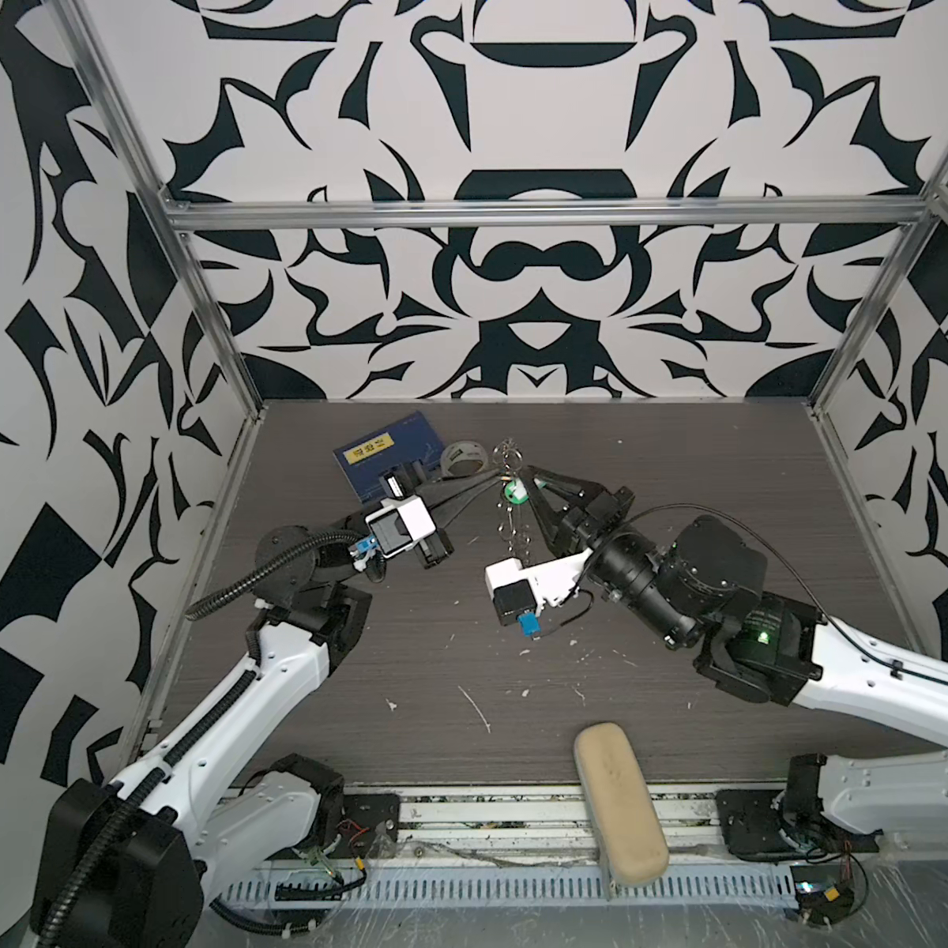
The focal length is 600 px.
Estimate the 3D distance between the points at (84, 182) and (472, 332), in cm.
61.6
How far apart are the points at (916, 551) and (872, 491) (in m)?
0.155
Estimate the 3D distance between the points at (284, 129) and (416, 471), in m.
0.601
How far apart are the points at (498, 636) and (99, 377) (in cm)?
67.3
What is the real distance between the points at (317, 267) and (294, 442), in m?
0.351
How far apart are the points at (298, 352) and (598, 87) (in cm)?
71.1
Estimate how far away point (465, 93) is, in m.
0.827
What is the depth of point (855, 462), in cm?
119.2
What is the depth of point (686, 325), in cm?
113.7
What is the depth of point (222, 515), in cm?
111.0
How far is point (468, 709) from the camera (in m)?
0.852
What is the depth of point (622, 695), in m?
0.867
